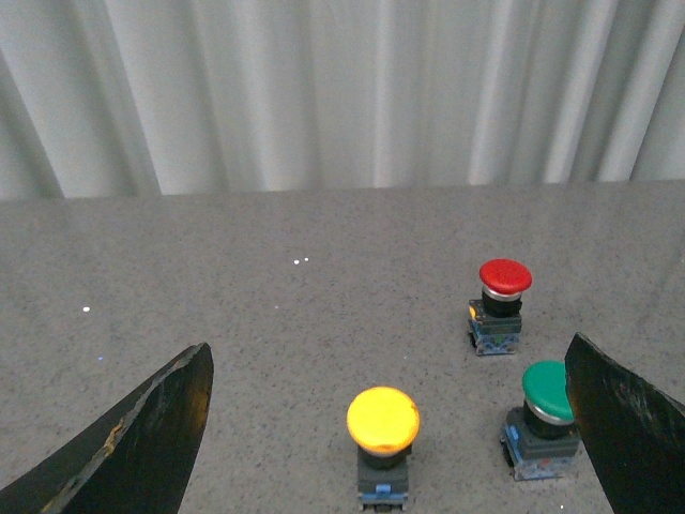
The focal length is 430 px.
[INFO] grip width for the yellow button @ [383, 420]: 1.5 inches
